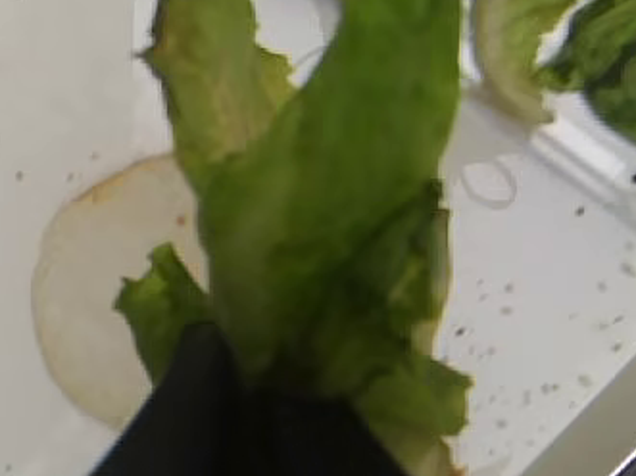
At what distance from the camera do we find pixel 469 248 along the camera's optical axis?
0.295m

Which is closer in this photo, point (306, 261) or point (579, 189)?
point (306, 261)

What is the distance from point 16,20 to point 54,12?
1.3 cm

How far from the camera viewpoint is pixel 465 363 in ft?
0.998

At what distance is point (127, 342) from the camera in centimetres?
29.9

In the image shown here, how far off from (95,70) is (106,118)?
0.016 m

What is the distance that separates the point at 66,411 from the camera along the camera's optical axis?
0.319 metres

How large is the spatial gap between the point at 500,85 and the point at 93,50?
0.415 ft

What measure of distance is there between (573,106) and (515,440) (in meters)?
0.107

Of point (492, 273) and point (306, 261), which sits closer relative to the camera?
point (306, 261)

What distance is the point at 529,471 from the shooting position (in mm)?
309

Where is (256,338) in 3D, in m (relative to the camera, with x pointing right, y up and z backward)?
(-0.007, -0.011, -0.107)

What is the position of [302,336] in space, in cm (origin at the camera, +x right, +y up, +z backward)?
(-0.2, -1.1, -10.6)

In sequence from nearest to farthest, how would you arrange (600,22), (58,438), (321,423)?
(321,423), (600,22), (58,438)

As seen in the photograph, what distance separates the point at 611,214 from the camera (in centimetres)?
29.0

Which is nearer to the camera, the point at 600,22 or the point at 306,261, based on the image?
the point at 306,261

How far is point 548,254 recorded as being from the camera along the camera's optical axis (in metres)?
0.294

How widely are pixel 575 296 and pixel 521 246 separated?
0.022m

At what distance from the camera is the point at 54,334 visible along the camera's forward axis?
30.1 cm

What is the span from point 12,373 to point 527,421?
169 millimetres

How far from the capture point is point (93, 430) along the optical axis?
1.049 ft

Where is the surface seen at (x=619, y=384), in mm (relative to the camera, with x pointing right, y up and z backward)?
(91, -44, -300)

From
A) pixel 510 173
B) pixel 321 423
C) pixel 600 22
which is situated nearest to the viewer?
pixel 321 423
